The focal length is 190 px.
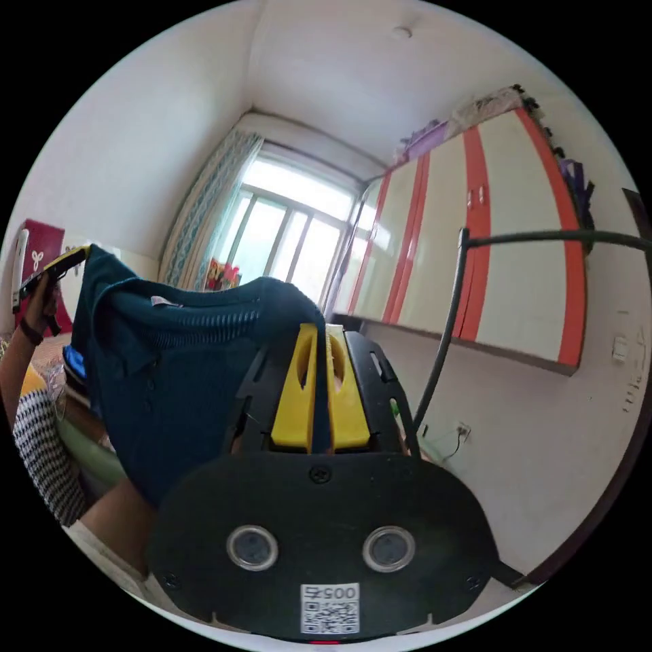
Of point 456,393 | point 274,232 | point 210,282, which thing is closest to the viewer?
point 456,393

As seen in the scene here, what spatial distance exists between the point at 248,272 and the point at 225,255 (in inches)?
14.44

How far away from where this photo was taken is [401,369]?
4.668 feet

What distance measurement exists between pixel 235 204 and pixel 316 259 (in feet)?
4.40

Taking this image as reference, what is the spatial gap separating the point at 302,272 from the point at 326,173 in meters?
1.48

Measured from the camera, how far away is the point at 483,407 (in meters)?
0.75

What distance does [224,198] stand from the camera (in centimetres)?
169.7

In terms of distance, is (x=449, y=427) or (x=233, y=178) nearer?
(x=449, y=427)

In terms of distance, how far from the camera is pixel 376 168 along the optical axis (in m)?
2.01

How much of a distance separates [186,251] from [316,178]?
198.7cm

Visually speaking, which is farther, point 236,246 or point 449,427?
point 236,246

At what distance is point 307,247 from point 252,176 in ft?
4.21

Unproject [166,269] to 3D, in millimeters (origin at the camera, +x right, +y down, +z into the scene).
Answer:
(-1738, -654, 1556)

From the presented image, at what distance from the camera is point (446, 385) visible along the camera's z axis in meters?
1.02

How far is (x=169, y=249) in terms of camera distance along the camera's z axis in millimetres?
1544

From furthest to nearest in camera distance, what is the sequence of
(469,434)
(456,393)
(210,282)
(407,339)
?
(210,282), (407,339), (456,393), (469,434)

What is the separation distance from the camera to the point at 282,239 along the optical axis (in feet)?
7.52

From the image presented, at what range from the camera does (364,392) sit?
0.07 meters

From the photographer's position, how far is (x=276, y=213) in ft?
7.24

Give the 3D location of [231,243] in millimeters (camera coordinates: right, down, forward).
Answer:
(-1192, -1075, 2056)

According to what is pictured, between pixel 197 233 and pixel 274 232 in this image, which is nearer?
pixel 197 233

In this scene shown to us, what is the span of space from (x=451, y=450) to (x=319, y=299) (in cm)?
221.3

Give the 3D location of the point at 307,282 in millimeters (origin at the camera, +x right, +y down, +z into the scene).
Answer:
(-273, -640, 2487)
